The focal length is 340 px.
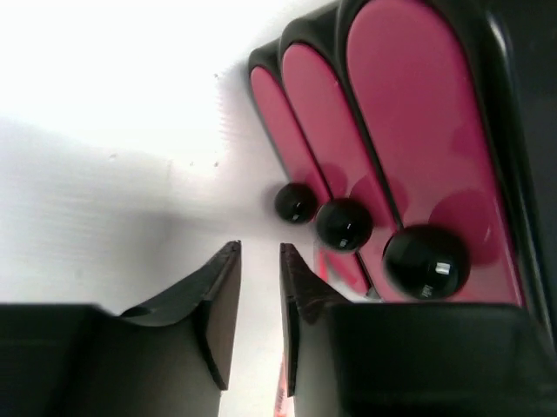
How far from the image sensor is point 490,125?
8.8 cm

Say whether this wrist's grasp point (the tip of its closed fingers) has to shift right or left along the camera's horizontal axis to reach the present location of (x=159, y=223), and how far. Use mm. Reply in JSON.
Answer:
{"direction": "left", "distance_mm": 74}

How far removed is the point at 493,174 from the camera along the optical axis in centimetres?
9.5

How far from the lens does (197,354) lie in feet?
0.249

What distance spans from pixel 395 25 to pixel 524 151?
49mm

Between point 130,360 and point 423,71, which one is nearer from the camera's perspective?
point 130,360

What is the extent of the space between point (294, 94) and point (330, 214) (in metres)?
0.064

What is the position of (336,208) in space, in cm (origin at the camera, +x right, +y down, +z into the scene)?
(3.3, -0.1, 17.4)

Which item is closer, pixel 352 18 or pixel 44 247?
pixel 352 18

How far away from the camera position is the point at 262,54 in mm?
194

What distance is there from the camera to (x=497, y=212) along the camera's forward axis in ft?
0.329

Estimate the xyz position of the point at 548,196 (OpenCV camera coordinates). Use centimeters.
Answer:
(7.8, -0.4, 9.5)

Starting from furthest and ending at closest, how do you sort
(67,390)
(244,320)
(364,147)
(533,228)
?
(244,320) → (364,147) → (533,228) → (67,390)

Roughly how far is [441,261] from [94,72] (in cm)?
21.9

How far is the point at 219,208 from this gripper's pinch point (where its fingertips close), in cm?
11.1

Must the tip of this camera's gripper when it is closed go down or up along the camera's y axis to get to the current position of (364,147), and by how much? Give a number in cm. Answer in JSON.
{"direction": "up", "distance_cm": 4.4}

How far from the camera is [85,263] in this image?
232mm

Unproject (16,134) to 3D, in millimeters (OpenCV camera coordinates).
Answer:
(-154, -47, 204)

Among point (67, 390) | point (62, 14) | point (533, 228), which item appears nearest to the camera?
point (67, 390)

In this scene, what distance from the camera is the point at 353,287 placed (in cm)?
25.6

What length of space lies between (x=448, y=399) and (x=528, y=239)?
9.1cm

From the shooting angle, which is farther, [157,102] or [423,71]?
[157,102]

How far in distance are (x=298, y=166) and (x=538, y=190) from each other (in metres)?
0.148

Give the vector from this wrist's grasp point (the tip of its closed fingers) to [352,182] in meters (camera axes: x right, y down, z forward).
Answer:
(0.046, -0.032, 0.021)

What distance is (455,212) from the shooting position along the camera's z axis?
4.58 inches

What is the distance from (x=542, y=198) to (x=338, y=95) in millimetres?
80

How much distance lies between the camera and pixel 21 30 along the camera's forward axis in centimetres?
19.4
